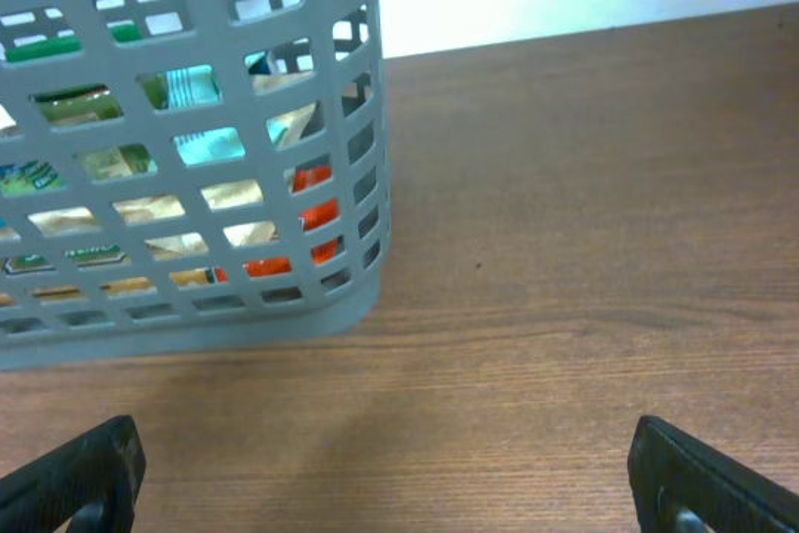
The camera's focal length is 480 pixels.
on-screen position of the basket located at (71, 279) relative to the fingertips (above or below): above
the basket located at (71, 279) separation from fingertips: 20 cm
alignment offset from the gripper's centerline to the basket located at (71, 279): left: 15 cm; down: 3 cm
